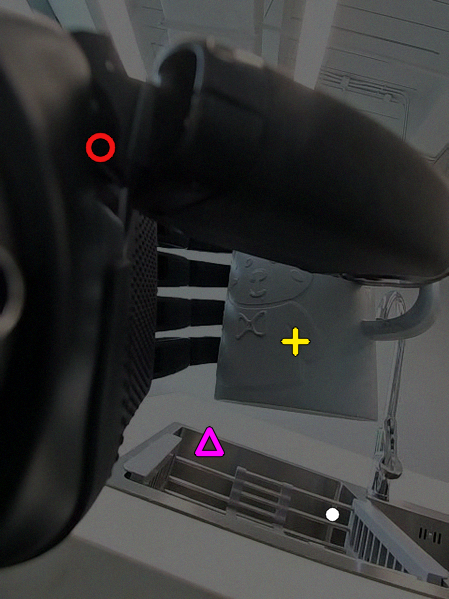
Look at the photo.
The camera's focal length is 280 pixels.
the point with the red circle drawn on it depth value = 4.7 centimeters
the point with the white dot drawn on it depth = 51.9 centimeters
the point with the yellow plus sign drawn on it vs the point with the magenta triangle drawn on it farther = the point with the magenta triangle drawn on it
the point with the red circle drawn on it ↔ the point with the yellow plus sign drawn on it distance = 8.4 centimeters
